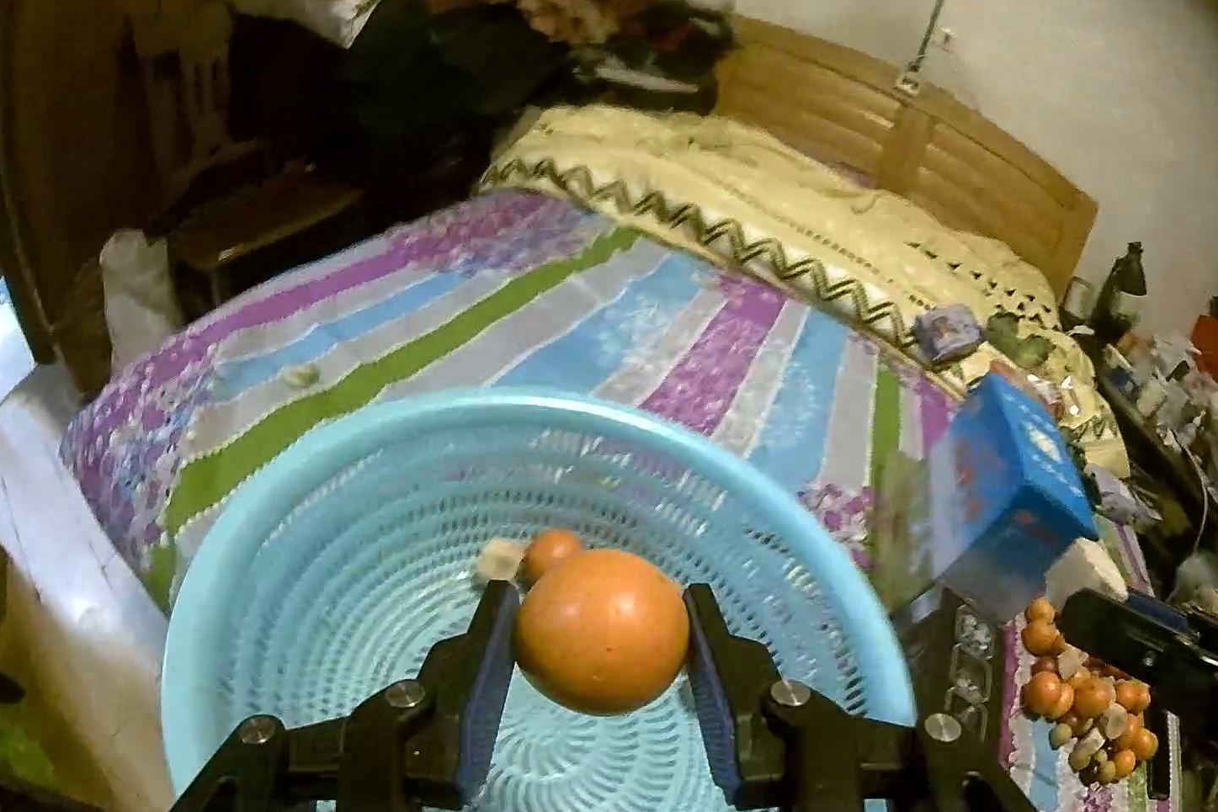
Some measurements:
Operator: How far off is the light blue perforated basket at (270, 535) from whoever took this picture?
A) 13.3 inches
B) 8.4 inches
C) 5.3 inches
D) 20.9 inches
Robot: B)
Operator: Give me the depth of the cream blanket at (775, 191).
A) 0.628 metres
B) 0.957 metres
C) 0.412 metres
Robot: B)
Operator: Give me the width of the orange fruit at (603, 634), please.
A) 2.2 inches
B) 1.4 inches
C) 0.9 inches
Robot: B)
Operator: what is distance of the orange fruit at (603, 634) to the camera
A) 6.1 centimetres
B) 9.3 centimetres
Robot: B)
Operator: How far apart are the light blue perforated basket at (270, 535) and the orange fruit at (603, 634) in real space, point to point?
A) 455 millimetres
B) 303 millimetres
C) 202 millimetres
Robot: C)
